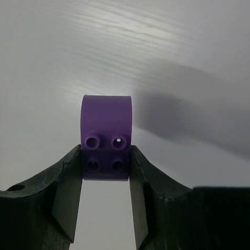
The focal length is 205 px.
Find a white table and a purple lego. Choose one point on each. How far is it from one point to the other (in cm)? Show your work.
White table: at (21, 62), depth ≈ 25.6 cm
Purple lego: at (105, 117), depth ≈ 12.6 cm
Difference across the image ≈ 13.3 cm
Depth difference = 25.6 - 12.6 = 13.0 cm
Total distance = √(difference across the image² + depth difference²) = √(13.3² + 13.0²) = 18.6 cm
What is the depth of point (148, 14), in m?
0.167
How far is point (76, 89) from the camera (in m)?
0.226
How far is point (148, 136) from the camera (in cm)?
19.9
